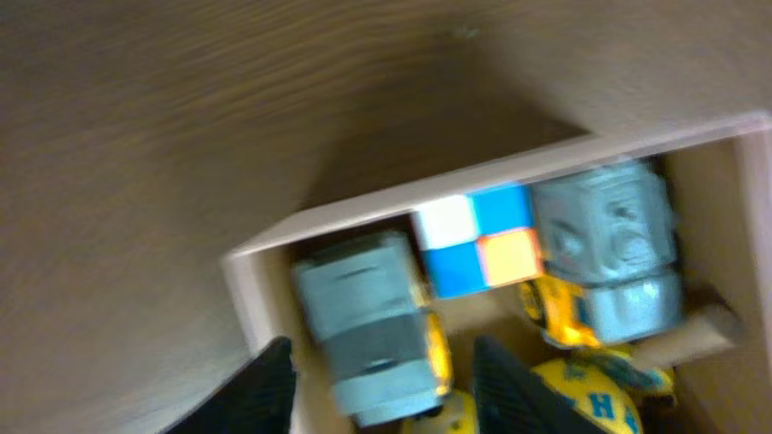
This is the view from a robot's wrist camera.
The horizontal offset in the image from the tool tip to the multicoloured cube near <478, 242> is 4.4 cm right.
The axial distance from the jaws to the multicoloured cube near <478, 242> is 9.0 cm.
